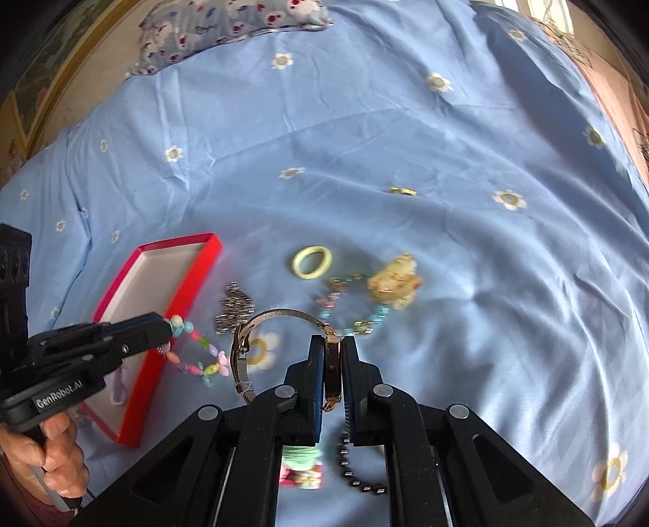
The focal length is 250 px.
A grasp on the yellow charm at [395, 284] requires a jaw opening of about 1.5 inches.
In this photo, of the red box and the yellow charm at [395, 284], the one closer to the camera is the yellow charm.
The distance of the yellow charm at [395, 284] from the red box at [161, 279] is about 13.0 inches.
